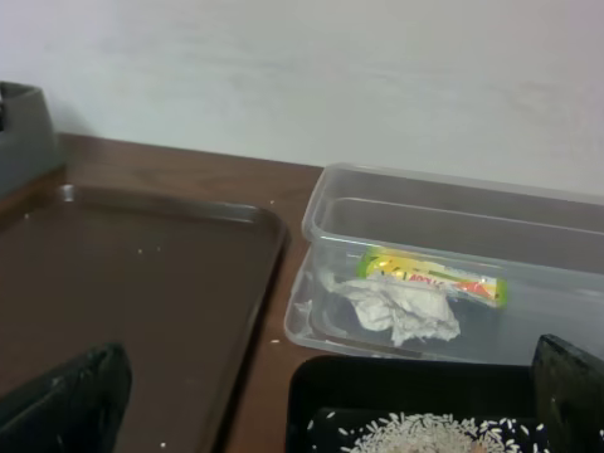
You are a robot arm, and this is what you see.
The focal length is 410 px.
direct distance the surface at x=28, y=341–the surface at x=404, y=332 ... 27.8 cm.
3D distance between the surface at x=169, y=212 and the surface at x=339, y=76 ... 28.3 cm.
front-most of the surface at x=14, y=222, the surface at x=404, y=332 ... The surface at x=404, y=332.
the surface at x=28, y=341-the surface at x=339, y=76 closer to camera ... The surface at x=28, y=341.
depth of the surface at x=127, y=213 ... 47.3 cm.
